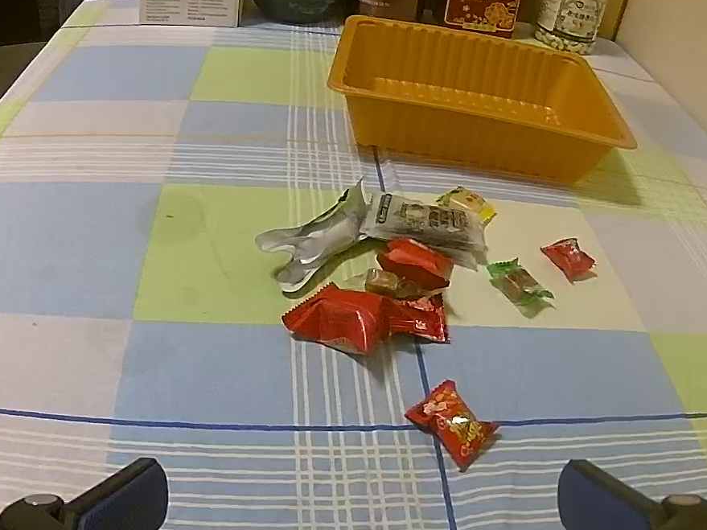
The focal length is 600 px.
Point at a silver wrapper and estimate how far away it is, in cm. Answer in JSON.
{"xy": [312, 240], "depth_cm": 39.1}
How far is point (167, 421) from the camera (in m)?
0.304
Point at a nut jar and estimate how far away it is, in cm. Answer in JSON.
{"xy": [575, 3], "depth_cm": 73.0}
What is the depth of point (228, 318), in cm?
35.9
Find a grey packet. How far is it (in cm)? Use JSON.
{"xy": [421, 220], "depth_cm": 41.4}
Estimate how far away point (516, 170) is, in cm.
51.8
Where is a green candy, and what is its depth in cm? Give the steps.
Pixel: (519, 286)
Edges: (496, 262), (537, 302)
Span in pixels = √((537 − 496)² + (302 − 262)²) = 57 px
Real span ≈ 4.0 cm
Depth = focal length × real span / span in pixels = 600 × 4.0 / 57 = 42.1 cm
